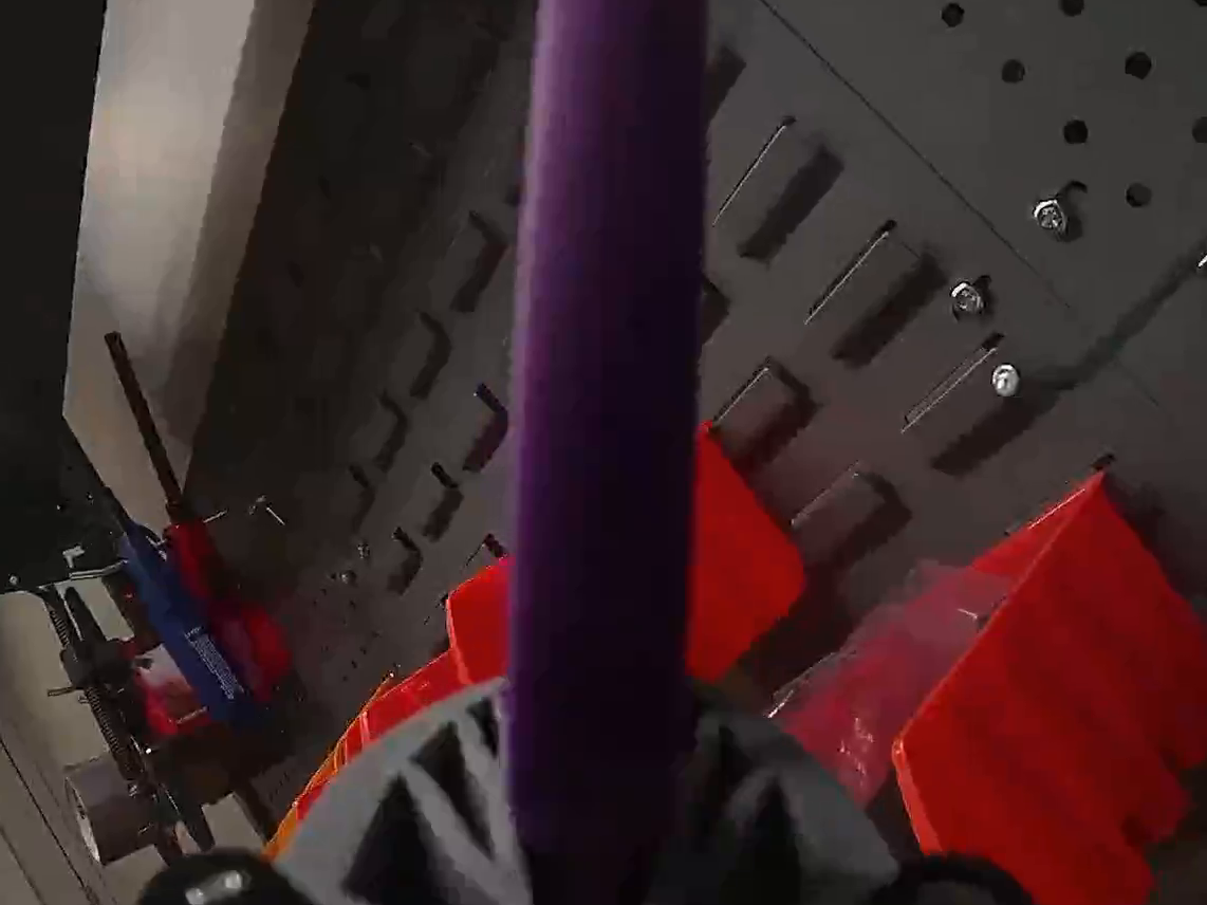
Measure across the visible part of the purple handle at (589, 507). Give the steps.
True size ~ 1.3 cm
Edges: (516, 506), (690, 510)
Size in the image = sqrt((690 - 516)**2 + (510 - 506)**2) = 174 px
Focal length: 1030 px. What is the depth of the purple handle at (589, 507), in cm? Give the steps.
Depth = focal length * true size / size in the image = 1030 * 1.3 / 174 = 7.7 cm
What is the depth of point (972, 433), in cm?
33.6
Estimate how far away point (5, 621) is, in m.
2.087
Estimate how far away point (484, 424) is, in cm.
51.6
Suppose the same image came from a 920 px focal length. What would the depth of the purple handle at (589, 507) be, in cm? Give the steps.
Depth = focal length * true size / size in the image = 920 * 1.3 / 174 = 6.9 cm
